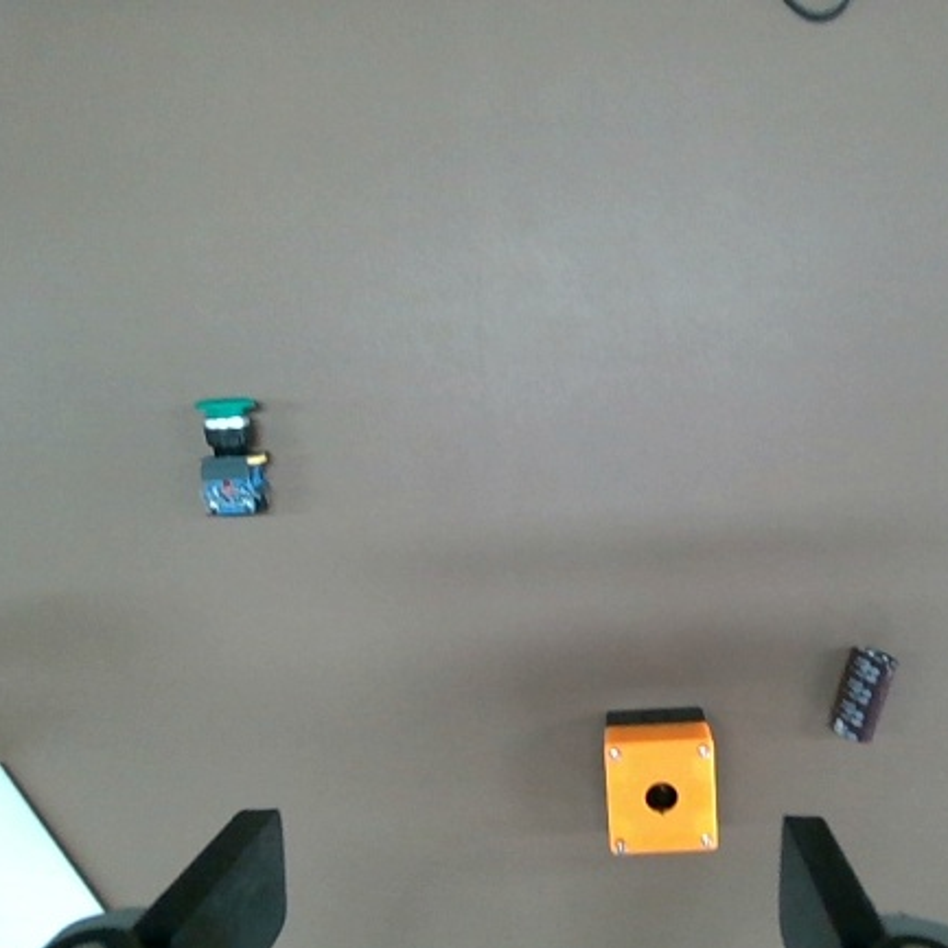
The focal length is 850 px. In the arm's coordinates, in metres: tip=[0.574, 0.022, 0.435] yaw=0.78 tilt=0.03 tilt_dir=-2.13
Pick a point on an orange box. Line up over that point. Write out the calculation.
Orange box: at (662, 756)
Where the gripper would land: (593, 537)
Error right in the image ≈ 0.045 m
Error up in the image ≈ -0.140 m
Image right, in the arm's axes = (cos(yaw), sin(yaw)) = (cos(0.78), sin(0.78)) = (0.711, 0.703)
Image up, in the arm's axes = (-sin(yaw), cos(yaw)) = (-0.703, 0.711)
Move = error right * image right + error up * image up = 0.045 * (0.711, 0.703) + (-0.140) * (-0.703, 0.711) = (0.130, -0.068) m
Goal = tip + move = (0.574, 0.022) + (0.130, -0.068) = (0.704, -0.046) m
Length of the move = sqrt(0.130^2 + (-0.068)^2) = 0.147 m
Lined up before the move (within 0.02 m)? 0.147 >= 0.02, so no
